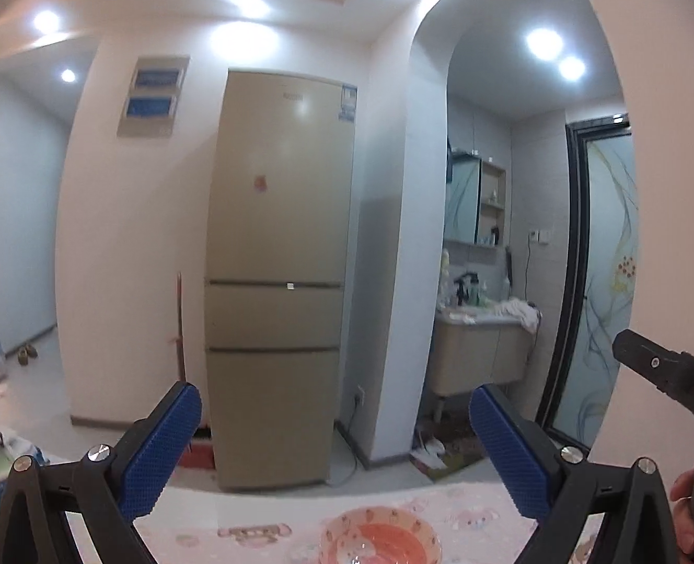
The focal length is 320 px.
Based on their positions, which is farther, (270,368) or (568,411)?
(568,411)

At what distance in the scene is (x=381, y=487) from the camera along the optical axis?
132.1 centimetres

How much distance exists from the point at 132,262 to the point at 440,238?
4.912 ft

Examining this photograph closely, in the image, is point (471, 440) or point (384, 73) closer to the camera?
point (384, 73)

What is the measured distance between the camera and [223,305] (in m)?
1.06

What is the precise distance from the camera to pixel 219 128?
3.233ft

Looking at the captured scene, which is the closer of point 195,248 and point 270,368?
point 270,368

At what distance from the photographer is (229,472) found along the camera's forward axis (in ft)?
3.72

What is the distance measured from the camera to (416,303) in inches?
56.30

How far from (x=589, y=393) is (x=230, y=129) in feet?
7.72

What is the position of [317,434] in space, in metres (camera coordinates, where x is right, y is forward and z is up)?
(-0.118, 1.248, -0.644)

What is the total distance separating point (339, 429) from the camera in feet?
6.02

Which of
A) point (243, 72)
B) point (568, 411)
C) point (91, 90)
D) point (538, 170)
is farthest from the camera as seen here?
point (538, 170)

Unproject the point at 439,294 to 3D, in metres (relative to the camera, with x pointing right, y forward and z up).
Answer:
(0.444, 1.504, -0.056)

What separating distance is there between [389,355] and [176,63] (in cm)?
189.1

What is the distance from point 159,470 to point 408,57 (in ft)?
5.61

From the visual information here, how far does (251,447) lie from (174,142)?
58.26 inches

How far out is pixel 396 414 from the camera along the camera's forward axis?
1.48 metres

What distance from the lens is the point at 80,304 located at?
1.24 metres

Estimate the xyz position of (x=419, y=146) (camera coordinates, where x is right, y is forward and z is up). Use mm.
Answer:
(336, 1352, 620)

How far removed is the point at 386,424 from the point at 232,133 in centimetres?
144.9

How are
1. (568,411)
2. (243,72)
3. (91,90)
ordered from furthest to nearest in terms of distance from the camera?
(568,411) → (91,90) → (243,72)

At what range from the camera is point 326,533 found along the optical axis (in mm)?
249
